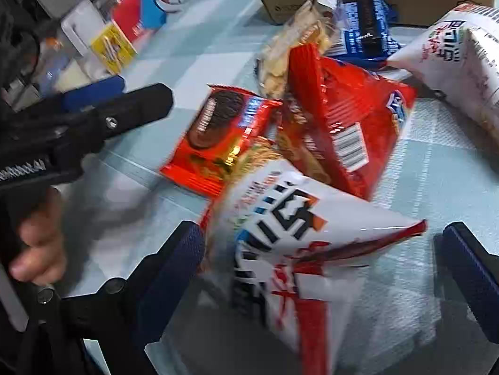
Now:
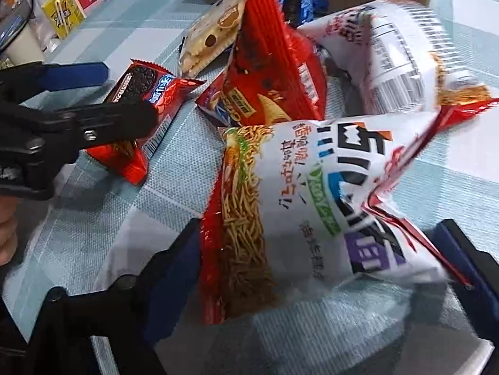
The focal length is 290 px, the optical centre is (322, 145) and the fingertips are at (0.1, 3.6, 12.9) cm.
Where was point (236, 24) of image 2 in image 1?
[320, 41]
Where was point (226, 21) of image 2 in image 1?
[309, 39]
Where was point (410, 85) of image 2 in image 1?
out of view
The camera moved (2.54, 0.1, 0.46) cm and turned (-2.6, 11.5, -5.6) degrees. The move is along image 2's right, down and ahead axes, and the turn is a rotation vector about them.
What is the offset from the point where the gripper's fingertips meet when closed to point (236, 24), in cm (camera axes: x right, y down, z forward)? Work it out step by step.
Same point in image 1: (320, 41)
Lens distortion: too large to triangulate
Depth by eye ≈ 17.7 cm
Right of the camera ≈ -5.8 cm
Down from the camera ≈ -8.1 cm
Offset = (right, down, depth) - fingertips = (-5.8, -8.1, 17.7) - (0.1, 3.6, 12.9) = (-5.9, -11.7, 4.8) cm
Would closing now pinch that exact spot? no
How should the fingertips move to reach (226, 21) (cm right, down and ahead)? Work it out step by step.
Same point in image 1: (309, 39)
Lens distortion: too large to triangulate
Depth by eye ≈ 17.4 cm
Right of the camera ≈ -6.4 cm
Down from the camera ≈ -8.3 cm
Offset = (right, down, depth) - fingertips = (-6.4, -8.3, 17.4) - (0.1, 3.6, 12.9) = (-6.5, -11.9, 4.5) cm
Would closing now pinch that exact spot? no
